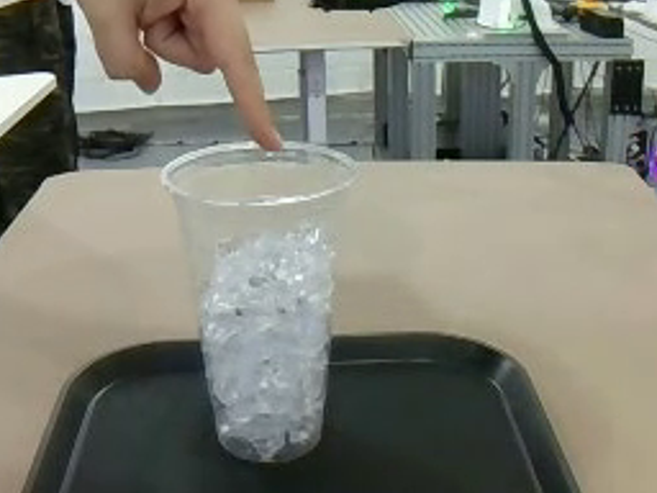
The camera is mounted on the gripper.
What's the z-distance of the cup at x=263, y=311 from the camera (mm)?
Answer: 424 millimeters.
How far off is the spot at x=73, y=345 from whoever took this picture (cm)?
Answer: 58.6 centimeters.
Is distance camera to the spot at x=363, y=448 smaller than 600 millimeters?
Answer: Yes.
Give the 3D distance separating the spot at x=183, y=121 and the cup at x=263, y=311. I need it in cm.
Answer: 404.9 centimeters.
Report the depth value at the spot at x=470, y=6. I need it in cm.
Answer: 267.7 centimeters.
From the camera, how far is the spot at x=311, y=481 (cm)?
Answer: 45.1 centimeters.
